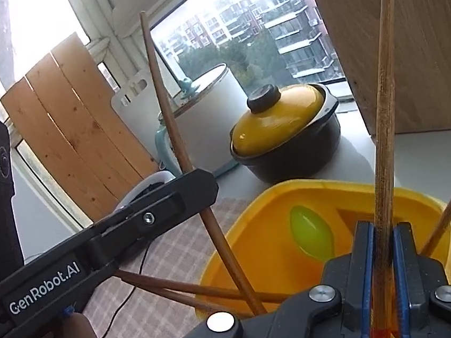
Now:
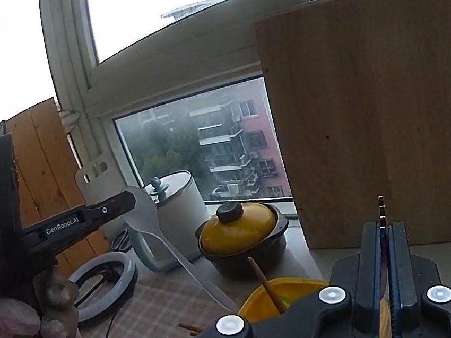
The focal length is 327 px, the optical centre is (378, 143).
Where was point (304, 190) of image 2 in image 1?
[356, 57]
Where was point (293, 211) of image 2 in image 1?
[347, 91]
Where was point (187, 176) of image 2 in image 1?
[222, 67]
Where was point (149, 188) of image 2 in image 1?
[184, 91]
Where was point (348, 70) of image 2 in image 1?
out of view
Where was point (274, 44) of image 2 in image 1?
out of view
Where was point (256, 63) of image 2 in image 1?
out of view
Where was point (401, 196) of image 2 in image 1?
out of view
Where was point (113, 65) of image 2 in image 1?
out of view
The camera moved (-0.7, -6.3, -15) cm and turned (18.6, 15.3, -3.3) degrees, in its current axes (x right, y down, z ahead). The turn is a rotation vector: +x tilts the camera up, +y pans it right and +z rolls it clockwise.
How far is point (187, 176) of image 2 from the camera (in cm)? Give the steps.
In image 1: (222, 67)
Lens distortion: too large to triangulate
Estimated depth ≈ 62.3 cm
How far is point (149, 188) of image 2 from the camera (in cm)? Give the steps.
In image 1: (184, 91)
Lens distortion: too large to triangulate
Estimated depth ≈ 60.7 cm
